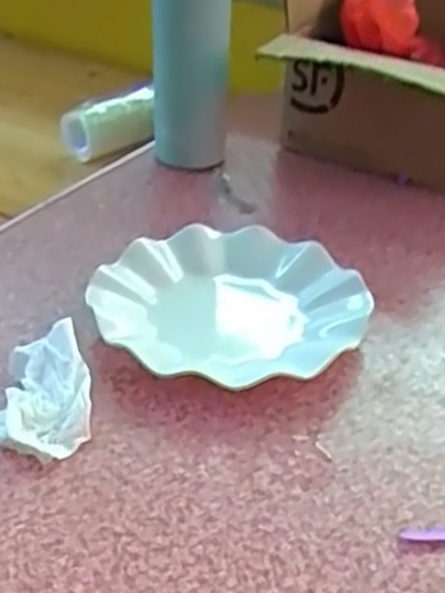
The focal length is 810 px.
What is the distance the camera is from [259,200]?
2.359 feet

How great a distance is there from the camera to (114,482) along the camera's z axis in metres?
0.440

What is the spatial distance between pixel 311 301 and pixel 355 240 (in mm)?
114

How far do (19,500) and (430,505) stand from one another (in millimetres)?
225

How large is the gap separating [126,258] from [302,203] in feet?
0.633

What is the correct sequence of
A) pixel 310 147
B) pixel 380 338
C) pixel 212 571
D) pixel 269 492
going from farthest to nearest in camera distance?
pixel 310 147 > pixel 380 338 > pixel 269 492 > pixel 212 571

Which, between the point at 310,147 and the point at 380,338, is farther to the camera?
the point at 310,147

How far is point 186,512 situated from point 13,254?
30.1cm

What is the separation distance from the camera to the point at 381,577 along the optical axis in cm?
39.0

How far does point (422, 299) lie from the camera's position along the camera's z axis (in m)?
0.601

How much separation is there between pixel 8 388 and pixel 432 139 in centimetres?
42.3

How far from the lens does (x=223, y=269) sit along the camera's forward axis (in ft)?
1.981

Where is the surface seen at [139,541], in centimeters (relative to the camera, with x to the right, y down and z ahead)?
(-4.3, 12.7, 40.6)

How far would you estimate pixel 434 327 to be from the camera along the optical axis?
569 millimetres

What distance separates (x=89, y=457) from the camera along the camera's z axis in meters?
0.456

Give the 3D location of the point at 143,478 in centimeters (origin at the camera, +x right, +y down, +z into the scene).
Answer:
(-4.4, 10.2, 44.2)

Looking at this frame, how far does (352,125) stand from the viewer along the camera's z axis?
2.457 ft

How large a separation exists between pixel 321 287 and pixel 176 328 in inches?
4.29

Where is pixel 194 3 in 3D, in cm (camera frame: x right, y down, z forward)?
(-2.2, -22.3, 66.8)

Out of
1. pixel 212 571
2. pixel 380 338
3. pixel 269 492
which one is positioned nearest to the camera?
pixel 212 571

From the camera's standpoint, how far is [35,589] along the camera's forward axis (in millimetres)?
377

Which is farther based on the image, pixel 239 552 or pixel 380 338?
pixel 380 338

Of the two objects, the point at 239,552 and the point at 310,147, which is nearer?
the point at 239,552
